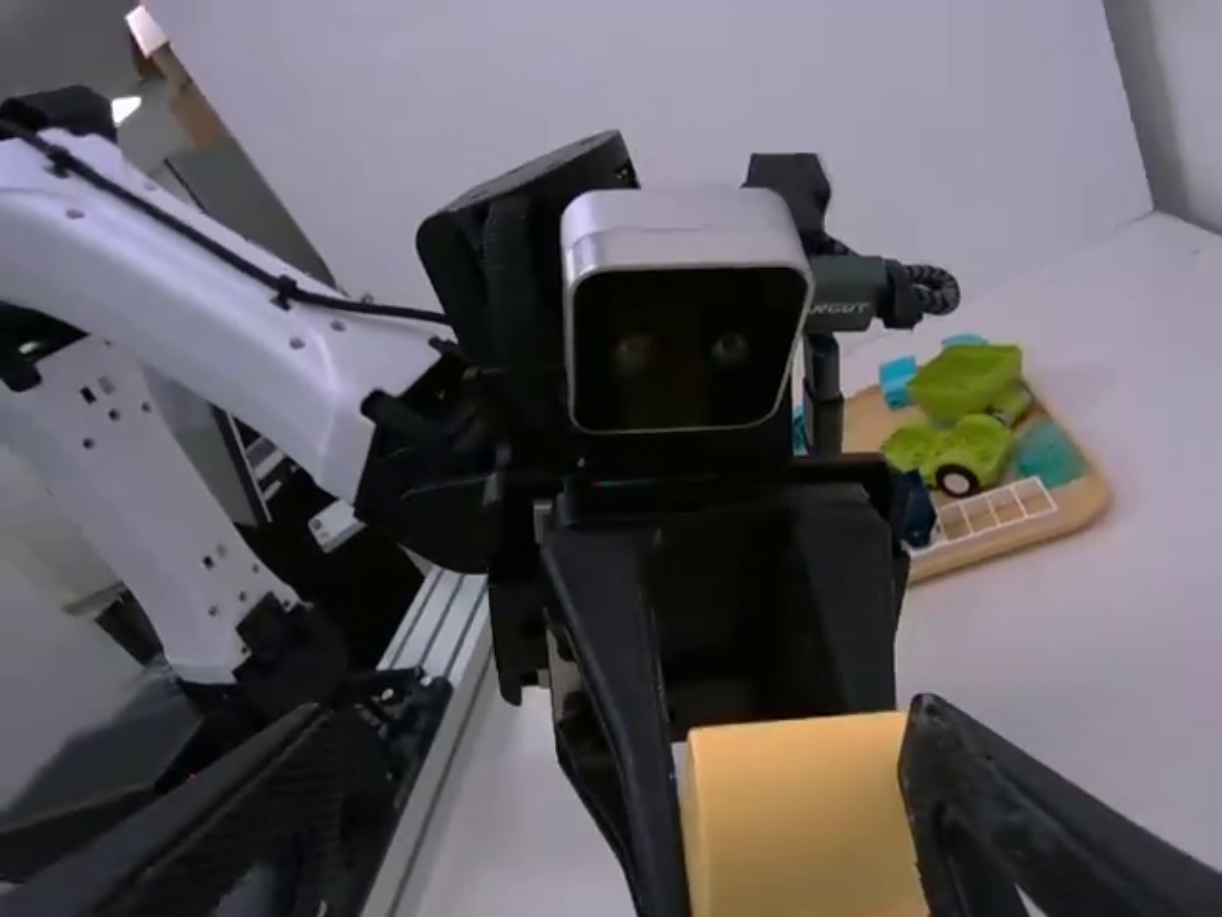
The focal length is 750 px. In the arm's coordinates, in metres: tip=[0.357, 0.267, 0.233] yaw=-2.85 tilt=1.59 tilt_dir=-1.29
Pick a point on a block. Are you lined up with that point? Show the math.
Block: pixel (802, 824)
Going straight down, the gripper lands at: (679, 823)
Offset right in the image ≈ 0.015 m
Offset up in the image ≈ -0.003 m
Image right, in the arm's axes = (cos(yaw), sin(yaw)) = (cos(-2.85), sin(-2.85)) = (-0.958, -0.287)
Image up, in the arm's axes = (-sin(yaw), cos(yaw)) = (0.287, -0.958)
Move = offset right * image right + offset up * image up = 0.015 * (-0.958, -0.287) + (-0.003) * (0.287, -0.958) = (-0.015, -0.001) m
New position = tip + move = (0.357, 0.267) + (-0.015, -0.001) = (0.342, 0.266) m
Length of the move = sqrt((-0.015)^2 + (-0.001)^2) = 0.015 m
Lined up (within 0.02 m)? 0.015 < 0.02, so yes
